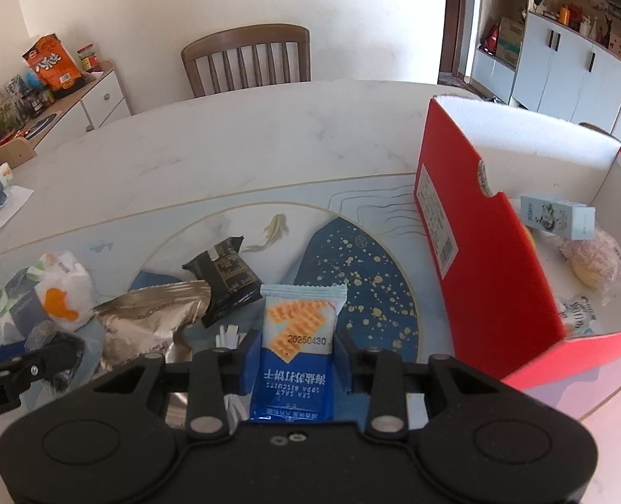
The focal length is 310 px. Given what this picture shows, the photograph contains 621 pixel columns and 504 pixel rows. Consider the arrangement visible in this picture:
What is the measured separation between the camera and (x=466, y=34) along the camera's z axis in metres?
2.072

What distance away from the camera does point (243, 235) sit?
0.909 ft

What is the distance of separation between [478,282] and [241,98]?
46.4 cm

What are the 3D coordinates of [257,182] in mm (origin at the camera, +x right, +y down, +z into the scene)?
(-57, -75, 322)

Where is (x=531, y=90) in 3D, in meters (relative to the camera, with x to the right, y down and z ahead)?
(1.667, -1.231, 1.630)

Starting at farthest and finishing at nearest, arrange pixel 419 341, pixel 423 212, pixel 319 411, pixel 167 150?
1. pixel 167 150
2. pixel 423 212
3. pixel 419 341
4. pixel 319 411

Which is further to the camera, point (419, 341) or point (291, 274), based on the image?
point (291, 274)

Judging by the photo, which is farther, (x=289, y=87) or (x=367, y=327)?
(x=289, y=87)

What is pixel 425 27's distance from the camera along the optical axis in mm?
914

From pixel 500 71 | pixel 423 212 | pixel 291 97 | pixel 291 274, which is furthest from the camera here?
pixel 500 71

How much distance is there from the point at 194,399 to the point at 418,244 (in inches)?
9.32

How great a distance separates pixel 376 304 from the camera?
22.7cm

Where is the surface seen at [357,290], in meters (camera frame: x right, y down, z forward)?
(0.036, 0.029, 0.236)

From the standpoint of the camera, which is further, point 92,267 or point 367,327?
point 92,267

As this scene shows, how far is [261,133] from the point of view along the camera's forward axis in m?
0.390

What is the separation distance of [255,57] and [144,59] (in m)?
0.426

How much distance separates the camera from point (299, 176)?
0.325m

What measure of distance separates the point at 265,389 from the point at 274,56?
113.9cm

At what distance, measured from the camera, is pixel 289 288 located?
153mm

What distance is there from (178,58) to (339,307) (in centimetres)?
118.1

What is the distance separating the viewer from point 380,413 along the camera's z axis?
0.062m

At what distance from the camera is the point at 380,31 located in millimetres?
935

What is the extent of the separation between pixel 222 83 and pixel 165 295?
1078 mm
